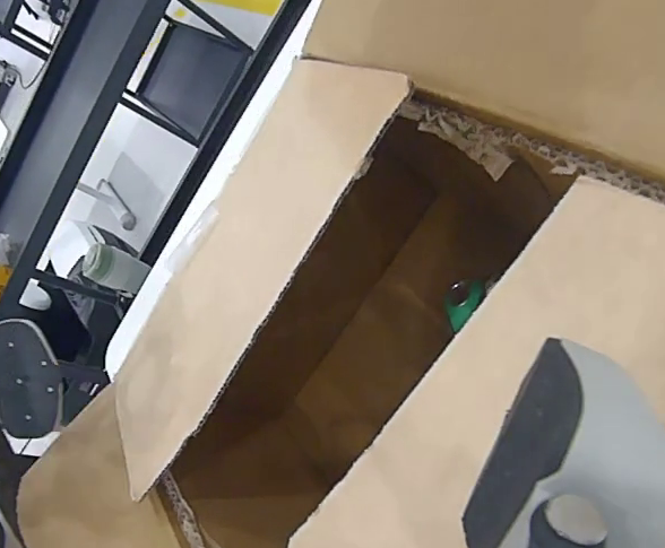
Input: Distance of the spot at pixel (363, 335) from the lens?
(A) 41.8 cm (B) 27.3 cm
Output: A
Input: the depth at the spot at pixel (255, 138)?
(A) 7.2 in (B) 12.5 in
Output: B
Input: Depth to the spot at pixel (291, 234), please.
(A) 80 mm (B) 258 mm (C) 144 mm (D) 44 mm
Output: B
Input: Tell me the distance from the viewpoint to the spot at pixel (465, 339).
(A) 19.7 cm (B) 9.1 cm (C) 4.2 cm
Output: A
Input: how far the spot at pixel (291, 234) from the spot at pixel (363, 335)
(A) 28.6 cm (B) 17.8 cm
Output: B
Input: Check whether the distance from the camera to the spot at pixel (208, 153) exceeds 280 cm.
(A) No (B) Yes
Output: A
